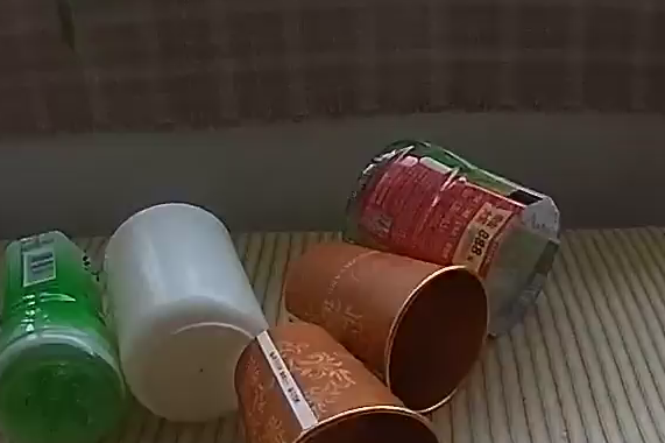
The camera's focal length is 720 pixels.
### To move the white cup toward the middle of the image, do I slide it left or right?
right

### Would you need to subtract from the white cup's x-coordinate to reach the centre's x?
no

